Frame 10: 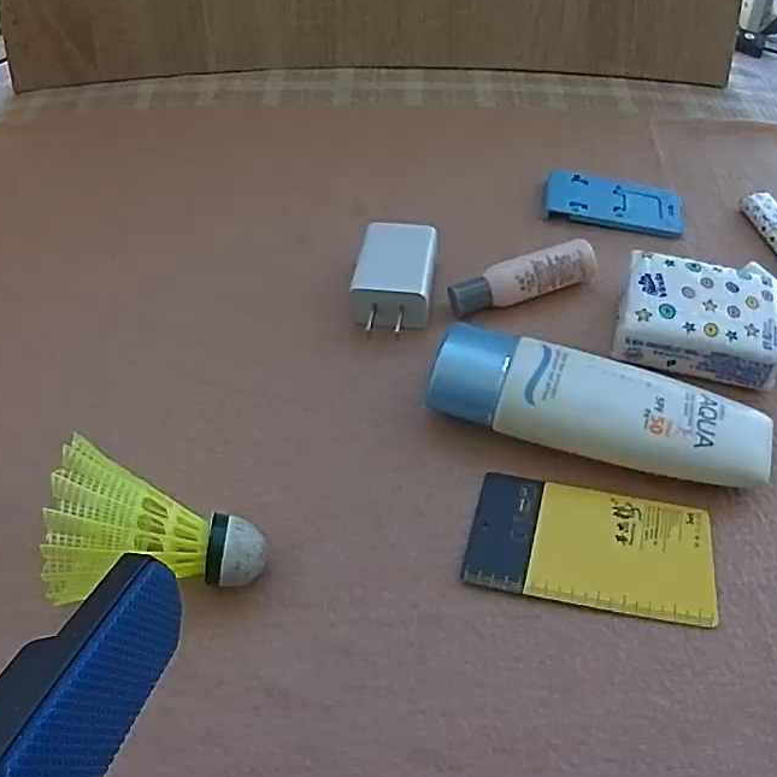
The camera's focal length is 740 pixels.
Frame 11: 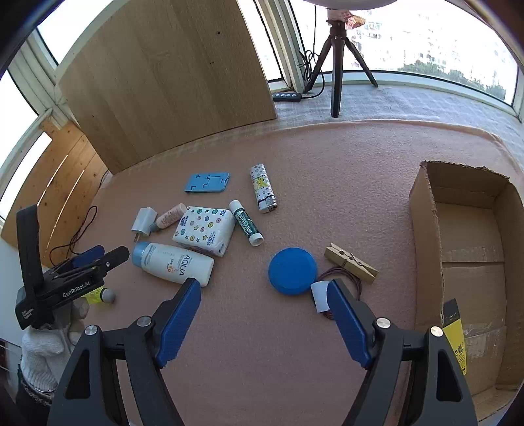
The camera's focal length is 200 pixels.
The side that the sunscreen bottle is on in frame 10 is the right.
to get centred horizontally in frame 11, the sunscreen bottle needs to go right.
